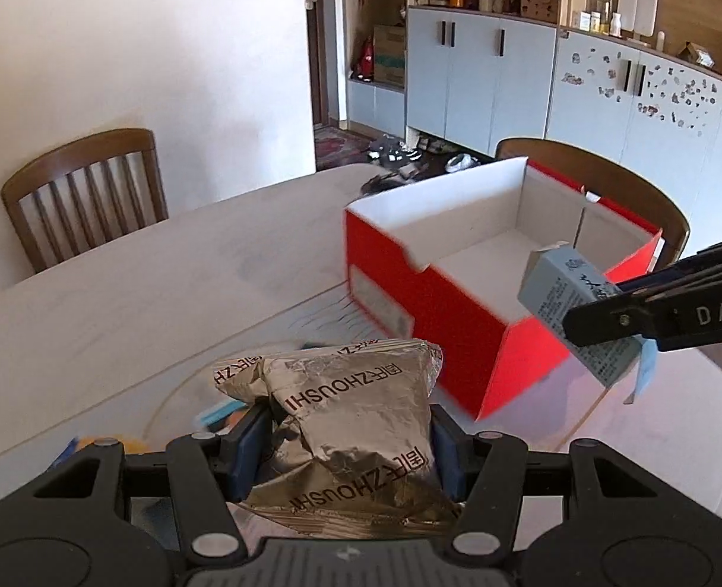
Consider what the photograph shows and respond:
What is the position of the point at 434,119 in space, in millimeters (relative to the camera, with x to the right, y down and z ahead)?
(449, -1049, 2520)

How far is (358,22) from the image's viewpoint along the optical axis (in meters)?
2.73

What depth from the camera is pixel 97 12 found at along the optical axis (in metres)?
0.81

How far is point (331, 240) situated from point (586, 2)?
6.849 feet

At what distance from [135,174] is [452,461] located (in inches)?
48.59

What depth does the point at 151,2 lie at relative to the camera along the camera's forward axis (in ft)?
2.90

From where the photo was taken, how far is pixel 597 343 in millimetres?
182

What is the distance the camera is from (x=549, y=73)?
5.926 feet

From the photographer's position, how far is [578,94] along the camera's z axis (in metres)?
1.74

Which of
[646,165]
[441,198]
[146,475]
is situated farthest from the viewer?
[646,165]

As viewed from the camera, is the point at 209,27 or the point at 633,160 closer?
the point at 209,27

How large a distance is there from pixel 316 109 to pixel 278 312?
3.11m

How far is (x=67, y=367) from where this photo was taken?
1.279 feet

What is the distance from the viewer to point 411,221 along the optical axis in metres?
0.46

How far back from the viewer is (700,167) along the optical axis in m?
1.41

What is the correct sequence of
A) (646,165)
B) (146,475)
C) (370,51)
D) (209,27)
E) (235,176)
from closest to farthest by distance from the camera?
(146,475) → (209,27) → (235,176) → (646,165) → (370,51)

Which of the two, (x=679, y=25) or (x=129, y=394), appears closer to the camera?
(x=129, y=394)

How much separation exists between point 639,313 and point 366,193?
1.836ft

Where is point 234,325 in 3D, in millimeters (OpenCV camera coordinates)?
(-131, 32, 446)

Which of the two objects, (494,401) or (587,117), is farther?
(587,117)

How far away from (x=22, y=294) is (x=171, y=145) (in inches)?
31.47

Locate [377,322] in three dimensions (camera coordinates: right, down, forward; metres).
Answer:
(0.017, 0.029, 0.442)

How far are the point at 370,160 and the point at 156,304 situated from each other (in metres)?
2.44
